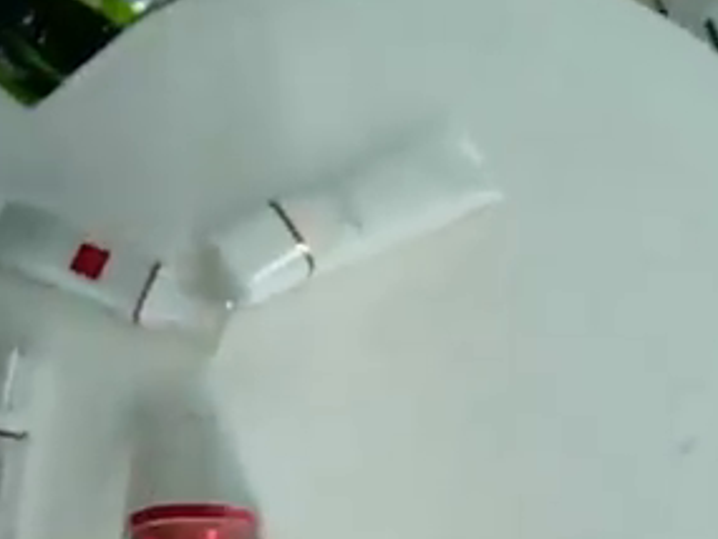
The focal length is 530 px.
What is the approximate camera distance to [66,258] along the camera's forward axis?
211 mm

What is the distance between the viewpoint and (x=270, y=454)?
250mm

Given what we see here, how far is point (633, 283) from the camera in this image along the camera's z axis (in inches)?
15.16

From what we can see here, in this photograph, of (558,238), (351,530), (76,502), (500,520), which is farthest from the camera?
(558,238)

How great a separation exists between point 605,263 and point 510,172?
0.10 meters

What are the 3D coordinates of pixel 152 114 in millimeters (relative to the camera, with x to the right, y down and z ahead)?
(-111, -91, 277)

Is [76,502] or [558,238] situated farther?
[558,238]

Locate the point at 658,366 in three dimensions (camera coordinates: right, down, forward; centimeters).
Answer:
(24.6, 6.4, 37.7)

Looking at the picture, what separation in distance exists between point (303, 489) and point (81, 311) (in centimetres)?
14.4

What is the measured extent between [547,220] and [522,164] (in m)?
0.04

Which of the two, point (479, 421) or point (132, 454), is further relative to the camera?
point (479, 421)

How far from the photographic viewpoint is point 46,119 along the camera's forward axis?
0.25m

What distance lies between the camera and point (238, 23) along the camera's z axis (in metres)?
0.32

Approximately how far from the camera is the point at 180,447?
234 millimetres

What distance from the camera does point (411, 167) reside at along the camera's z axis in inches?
12.10

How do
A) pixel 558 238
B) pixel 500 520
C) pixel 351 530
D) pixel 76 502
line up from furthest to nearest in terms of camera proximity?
pixel 558 238, pixel 500 520, pixel 351 530, pixel 76 502

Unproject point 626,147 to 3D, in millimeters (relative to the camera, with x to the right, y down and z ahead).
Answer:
(245, -114, 431)

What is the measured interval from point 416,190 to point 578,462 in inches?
8.04

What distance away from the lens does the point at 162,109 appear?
0.28 m

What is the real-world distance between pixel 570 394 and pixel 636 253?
14.3 cm

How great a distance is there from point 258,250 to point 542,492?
23.0 centimetres

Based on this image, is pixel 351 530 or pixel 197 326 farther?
pixel 351 530

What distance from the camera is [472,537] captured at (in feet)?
0.92
